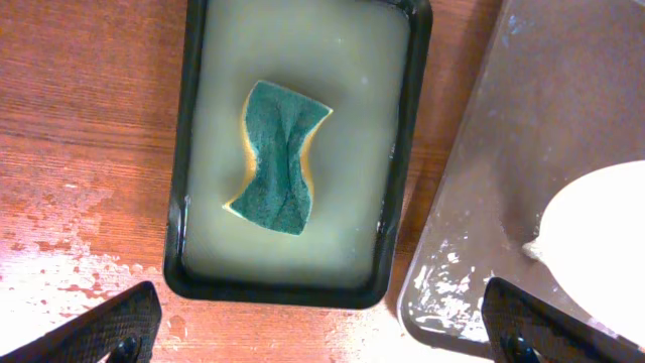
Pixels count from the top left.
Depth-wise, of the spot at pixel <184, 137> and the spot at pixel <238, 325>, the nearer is the spot at pixel <184, 137>.
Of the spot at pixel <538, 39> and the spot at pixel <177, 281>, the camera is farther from the spot at pixel <538, 39>.
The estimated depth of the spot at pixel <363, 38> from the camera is 29 centimeters.
